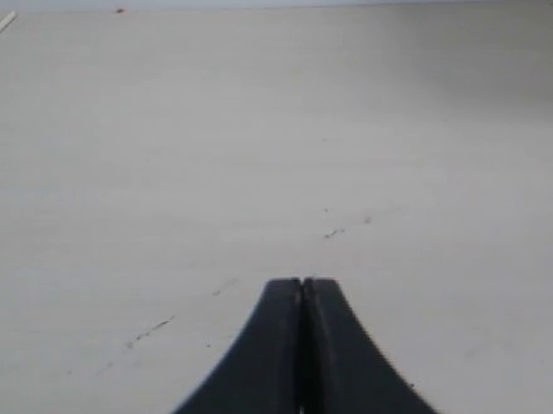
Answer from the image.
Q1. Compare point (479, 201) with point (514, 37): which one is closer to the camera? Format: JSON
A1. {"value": "point (479, 201)"}

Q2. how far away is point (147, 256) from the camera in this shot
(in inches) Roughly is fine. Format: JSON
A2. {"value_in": 15}

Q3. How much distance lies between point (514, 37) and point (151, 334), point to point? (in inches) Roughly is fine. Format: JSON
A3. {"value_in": 17}

